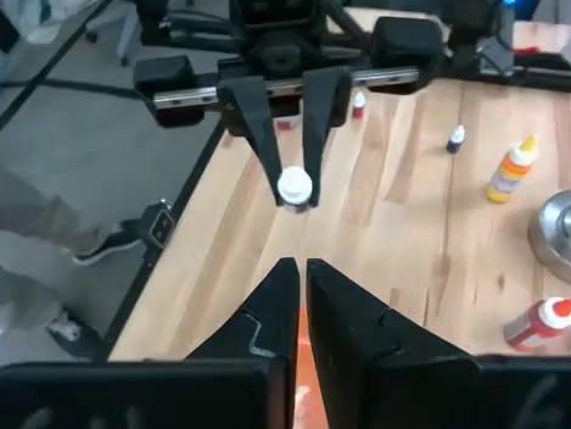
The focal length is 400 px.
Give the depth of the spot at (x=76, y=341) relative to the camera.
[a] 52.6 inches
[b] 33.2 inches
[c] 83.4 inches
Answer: [a]
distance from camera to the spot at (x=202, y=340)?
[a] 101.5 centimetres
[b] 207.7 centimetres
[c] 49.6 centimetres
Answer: [c]
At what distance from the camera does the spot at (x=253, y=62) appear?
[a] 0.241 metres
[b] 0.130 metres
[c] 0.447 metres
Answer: [a]
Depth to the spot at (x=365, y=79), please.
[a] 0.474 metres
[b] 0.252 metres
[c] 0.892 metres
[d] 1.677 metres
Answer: [b]
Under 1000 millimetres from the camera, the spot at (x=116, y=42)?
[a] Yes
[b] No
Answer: [b]
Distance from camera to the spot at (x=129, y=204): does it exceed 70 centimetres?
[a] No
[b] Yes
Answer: [b]
